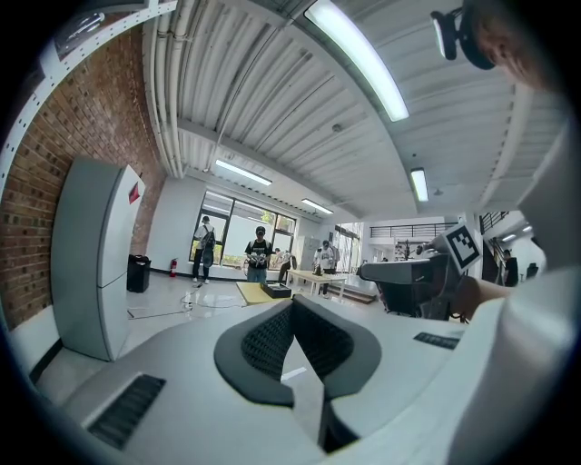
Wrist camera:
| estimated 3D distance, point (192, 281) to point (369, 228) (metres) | 5.67 |
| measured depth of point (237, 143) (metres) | 2.15 |
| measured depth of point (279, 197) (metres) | 4.41 |
